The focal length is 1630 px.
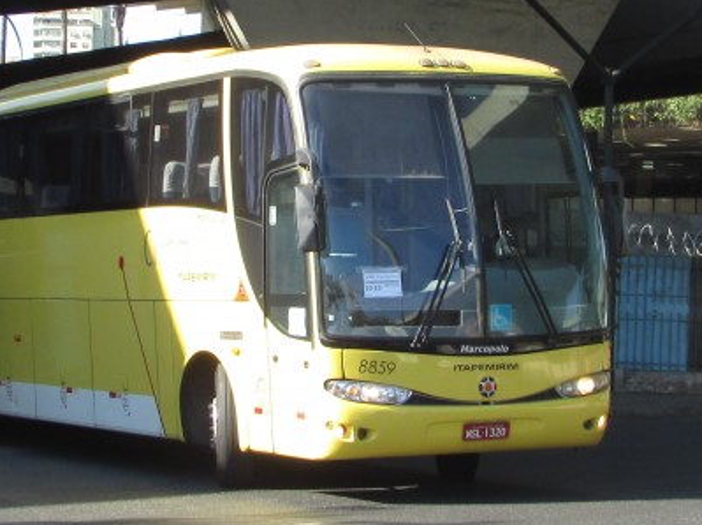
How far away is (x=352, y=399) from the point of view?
11.3m

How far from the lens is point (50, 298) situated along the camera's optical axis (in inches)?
606

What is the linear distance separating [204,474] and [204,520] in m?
2.95

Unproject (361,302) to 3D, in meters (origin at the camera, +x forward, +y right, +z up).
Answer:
(11.41, 0.07, -0.28)

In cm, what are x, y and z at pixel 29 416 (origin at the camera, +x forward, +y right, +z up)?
(1596, -317, -152)

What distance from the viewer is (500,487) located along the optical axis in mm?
13032

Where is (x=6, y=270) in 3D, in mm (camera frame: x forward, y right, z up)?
(16123, -3441, -81)

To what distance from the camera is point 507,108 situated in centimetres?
1230

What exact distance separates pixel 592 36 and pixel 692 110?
33752 mm

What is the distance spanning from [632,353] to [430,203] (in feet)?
36.4

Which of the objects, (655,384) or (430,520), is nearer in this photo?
(430,520)

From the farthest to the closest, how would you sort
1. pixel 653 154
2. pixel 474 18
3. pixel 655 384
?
pixel 653 154 → pixel 474 18 → pixel 655 384

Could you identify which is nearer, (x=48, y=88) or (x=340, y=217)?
(x=340, y=217)

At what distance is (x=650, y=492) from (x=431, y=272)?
103 inches

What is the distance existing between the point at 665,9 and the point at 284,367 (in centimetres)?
2419

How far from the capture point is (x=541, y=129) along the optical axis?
12.4m

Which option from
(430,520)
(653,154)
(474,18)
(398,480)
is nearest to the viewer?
(430,520)

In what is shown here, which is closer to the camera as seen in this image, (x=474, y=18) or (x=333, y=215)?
(x=333, y=215)

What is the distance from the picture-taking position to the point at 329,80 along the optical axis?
11816 mm

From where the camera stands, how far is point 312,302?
11.5 meters

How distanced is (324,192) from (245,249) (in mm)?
1224

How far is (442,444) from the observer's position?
1152 cm

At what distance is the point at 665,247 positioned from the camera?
24135 millimetres
